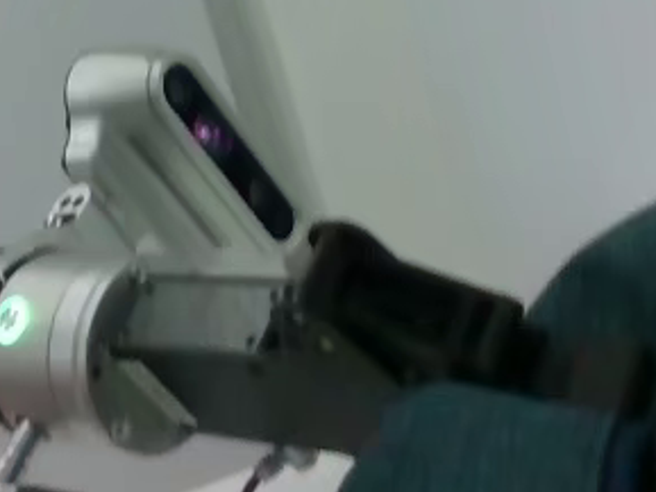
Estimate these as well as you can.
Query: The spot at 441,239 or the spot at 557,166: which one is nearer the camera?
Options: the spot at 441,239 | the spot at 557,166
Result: the spot at 557,166
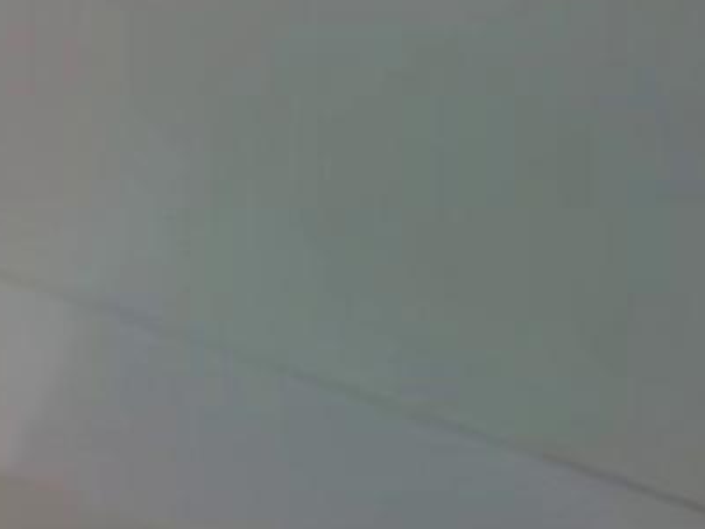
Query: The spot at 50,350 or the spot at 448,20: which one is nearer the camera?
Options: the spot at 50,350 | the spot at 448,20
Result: the spot at 448,20
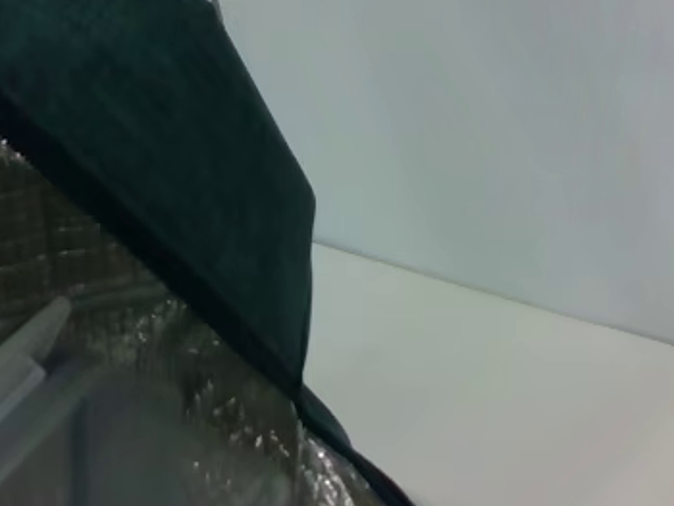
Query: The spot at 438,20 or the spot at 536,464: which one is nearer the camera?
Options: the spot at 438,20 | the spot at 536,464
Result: the spot at 536,464
